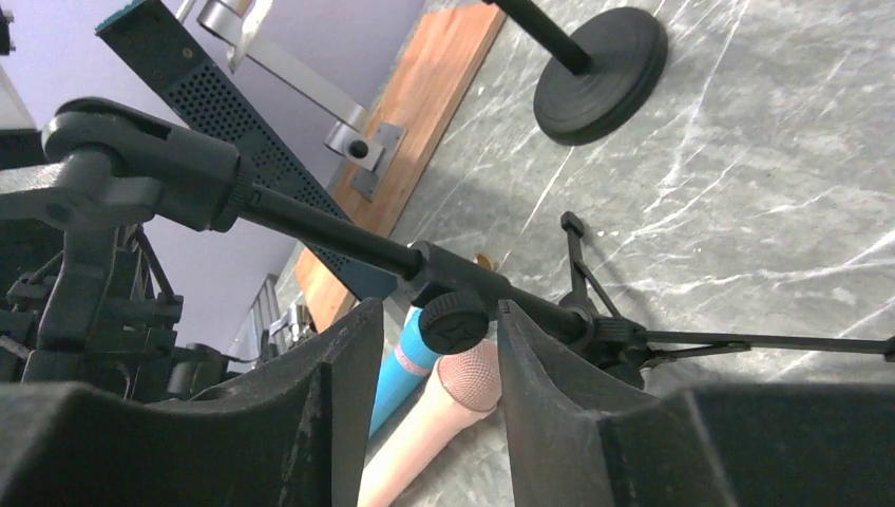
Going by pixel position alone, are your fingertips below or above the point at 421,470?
above
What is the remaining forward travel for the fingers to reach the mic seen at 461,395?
~3.4 centimeters
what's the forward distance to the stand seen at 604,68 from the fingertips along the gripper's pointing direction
~22.6 centimeters
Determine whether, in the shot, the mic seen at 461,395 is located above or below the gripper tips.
below
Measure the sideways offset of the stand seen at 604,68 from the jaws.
11.0 centimeters to the right
